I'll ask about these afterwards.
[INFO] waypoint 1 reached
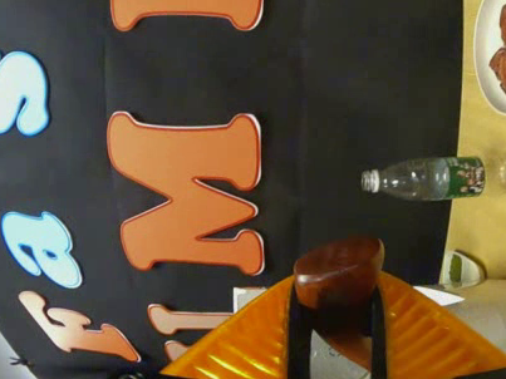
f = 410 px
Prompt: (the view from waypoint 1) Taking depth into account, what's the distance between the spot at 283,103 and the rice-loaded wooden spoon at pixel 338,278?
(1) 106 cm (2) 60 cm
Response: 2

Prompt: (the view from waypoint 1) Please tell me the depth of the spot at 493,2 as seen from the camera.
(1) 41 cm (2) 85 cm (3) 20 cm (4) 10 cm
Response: 1

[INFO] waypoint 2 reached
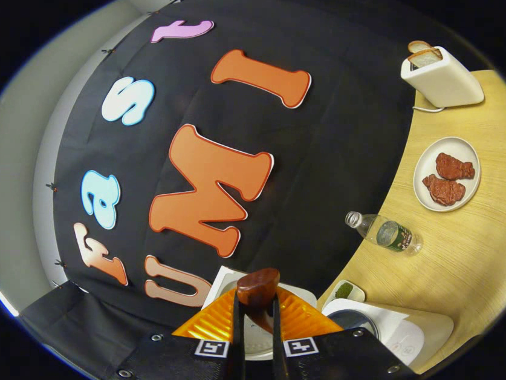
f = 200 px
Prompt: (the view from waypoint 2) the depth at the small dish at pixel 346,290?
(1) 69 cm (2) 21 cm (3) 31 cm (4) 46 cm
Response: 4

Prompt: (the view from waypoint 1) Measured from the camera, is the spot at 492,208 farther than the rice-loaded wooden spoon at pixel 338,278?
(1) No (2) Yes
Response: 2

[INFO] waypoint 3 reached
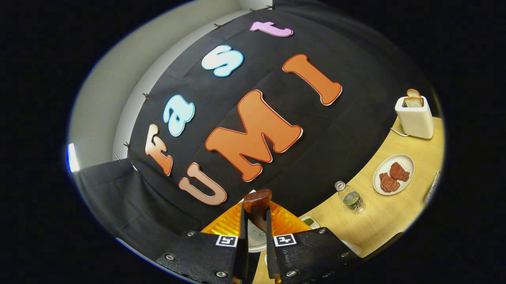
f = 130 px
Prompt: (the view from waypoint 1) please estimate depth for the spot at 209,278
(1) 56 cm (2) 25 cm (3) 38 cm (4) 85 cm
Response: 4

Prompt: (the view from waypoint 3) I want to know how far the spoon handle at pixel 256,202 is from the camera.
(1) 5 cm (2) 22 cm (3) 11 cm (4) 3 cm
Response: 3

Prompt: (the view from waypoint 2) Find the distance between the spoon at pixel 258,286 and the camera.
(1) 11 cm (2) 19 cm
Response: 1

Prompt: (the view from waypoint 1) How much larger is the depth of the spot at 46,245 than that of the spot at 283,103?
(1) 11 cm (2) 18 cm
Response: 2

